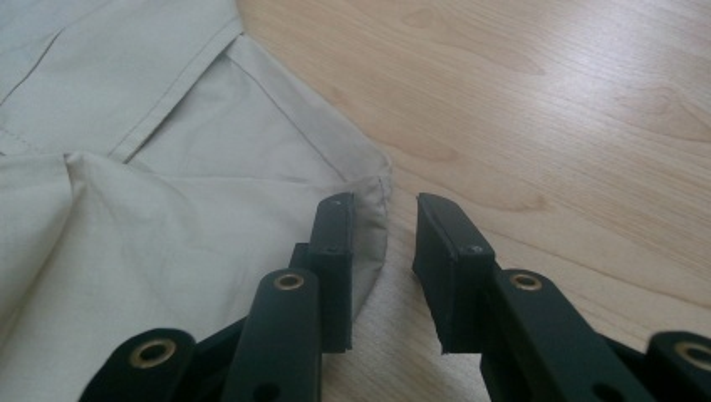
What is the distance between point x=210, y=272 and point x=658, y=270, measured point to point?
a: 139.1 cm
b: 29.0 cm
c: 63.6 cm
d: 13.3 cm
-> d
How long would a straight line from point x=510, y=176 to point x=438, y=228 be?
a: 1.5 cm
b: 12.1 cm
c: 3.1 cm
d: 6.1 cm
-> d
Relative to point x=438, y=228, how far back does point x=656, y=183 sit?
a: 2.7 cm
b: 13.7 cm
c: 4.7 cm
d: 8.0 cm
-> c
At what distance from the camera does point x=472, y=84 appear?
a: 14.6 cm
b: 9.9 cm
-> a
